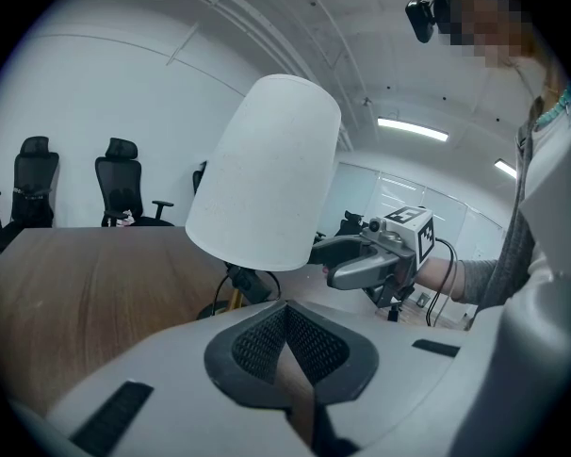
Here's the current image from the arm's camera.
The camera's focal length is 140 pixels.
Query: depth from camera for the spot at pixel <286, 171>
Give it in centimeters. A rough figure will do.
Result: Its depth is about 11 cm.
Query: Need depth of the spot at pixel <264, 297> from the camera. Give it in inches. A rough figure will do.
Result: I'd say 6 in.
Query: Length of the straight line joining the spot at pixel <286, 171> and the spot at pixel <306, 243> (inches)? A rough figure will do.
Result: My estimate is 3 in.
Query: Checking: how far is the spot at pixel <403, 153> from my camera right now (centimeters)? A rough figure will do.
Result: Around 245 cm.
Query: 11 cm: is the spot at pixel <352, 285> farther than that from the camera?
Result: yes
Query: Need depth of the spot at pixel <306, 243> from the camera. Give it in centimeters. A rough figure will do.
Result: The spot at pixel <306, 243> sits about 13 cm away.
